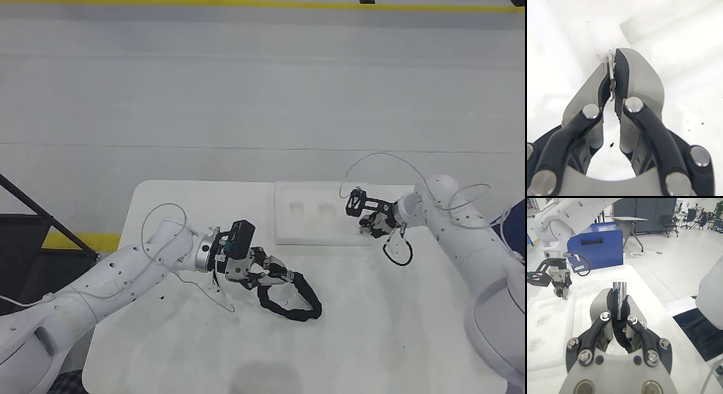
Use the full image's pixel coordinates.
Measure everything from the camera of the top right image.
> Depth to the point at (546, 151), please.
2.8 in
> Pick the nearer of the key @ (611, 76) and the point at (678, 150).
the point at (678, 150)
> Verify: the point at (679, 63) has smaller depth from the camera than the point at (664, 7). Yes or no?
no
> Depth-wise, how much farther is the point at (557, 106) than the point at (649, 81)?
3.9 in
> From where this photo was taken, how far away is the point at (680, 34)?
4.9 in
